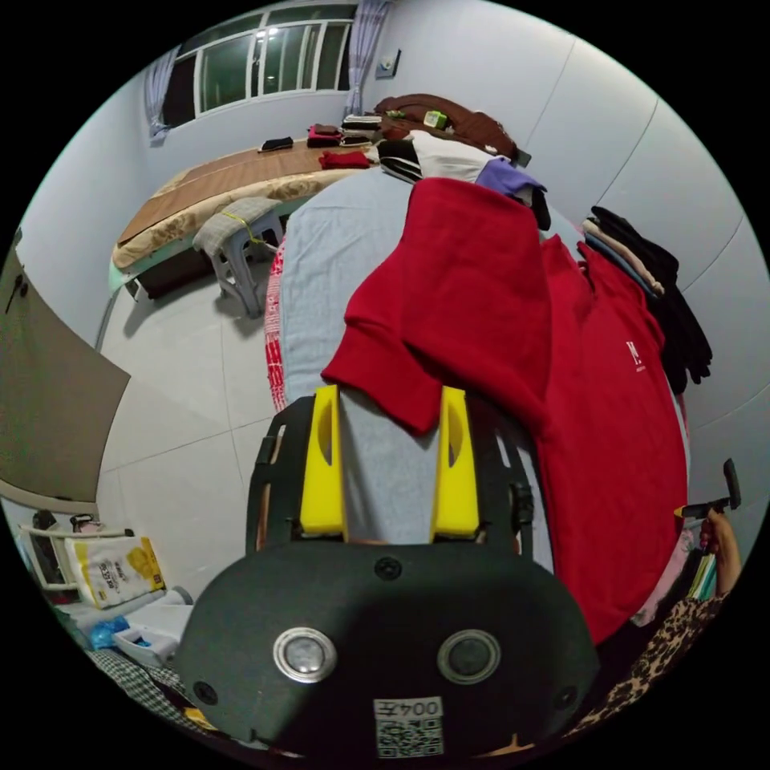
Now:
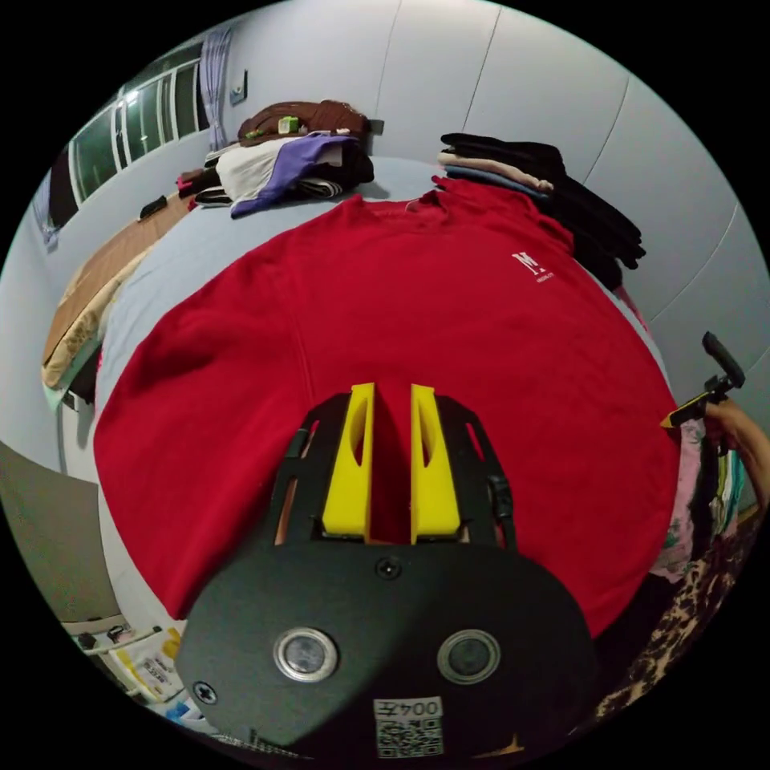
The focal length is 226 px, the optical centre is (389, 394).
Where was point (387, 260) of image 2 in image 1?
[565, 316]
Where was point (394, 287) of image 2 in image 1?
[570, 342]
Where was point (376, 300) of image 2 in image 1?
[562, 347]
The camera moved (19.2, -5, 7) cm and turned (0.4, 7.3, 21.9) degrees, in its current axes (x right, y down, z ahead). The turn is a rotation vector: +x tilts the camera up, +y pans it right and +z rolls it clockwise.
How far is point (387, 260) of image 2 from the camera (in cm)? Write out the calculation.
In image 1: (565, 316)
Lens distortion: too large to triangulate
Estimated depth: about 26.5 cm
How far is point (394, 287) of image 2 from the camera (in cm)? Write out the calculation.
In image 1: (570, 342)
Lens distortion: too large to triangulate
Estimated depth: about 24.5 cm
